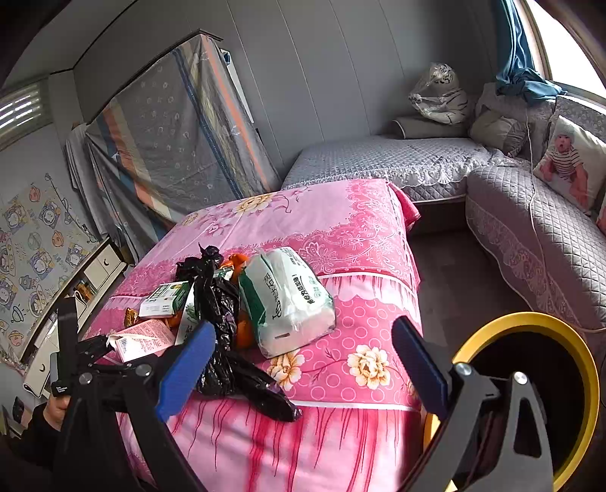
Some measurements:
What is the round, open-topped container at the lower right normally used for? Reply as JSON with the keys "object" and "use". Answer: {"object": "bin", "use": "holding rubbish"}
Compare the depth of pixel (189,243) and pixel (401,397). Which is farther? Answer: That's pixel (189,243).
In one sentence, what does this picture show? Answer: A gripper's jaws reach toward a cloth-covered table holding bags and packets, in a room with a quilted corner sofa and a yellow-rimmed bin.
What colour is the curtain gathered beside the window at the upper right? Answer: The curtain is blue.
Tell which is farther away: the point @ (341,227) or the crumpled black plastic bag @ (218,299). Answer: Farther: the point @ (341,227)
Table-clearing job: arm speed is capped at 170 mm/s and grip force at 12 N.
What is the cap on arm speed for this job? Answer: 170 mm/s
